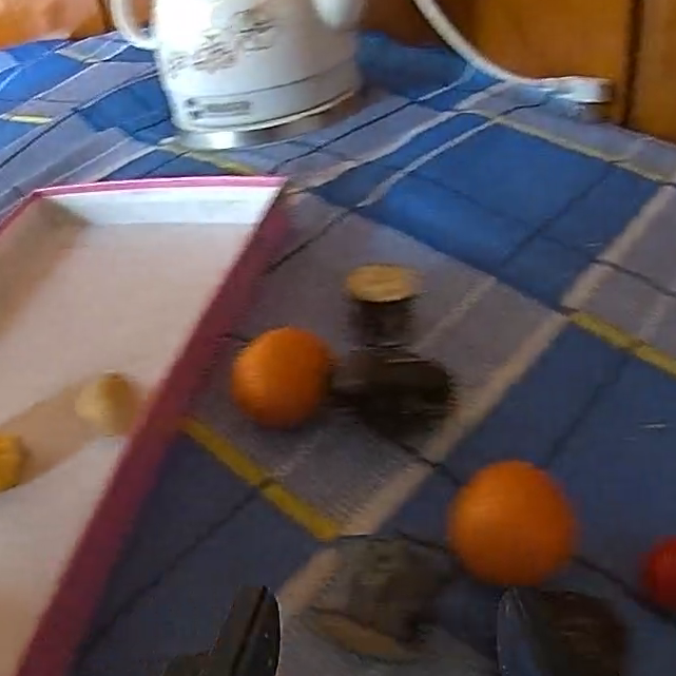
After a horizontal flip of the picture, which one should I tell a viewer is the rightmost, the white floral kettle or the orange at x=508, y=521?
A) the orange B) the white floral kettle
B
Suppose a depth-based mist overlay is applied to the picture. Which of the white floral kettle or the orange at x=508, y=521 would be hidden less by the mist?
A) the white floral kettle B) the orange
B
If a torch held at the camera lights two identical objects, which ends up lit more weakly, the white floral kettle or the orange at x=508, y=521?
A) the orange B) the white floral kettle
B
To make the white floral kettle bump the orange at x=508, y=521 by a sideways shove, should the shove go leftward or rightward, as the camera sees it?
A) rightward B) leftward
A
